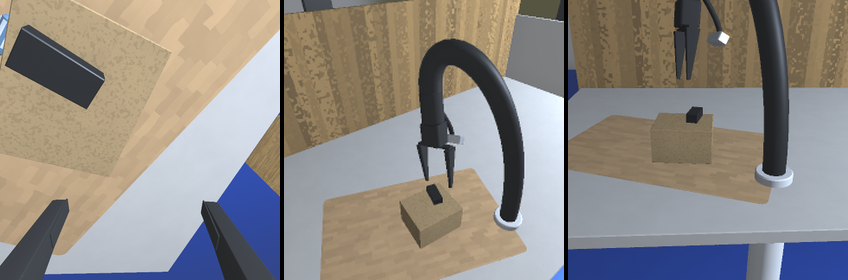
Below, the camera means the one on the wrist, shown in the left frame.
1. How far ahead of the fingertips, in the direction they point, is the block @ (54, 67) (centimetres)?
It's 7.7 centimetres.
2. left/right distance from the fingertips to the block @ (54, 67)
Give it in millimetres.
Maybe 60 millimetres left.
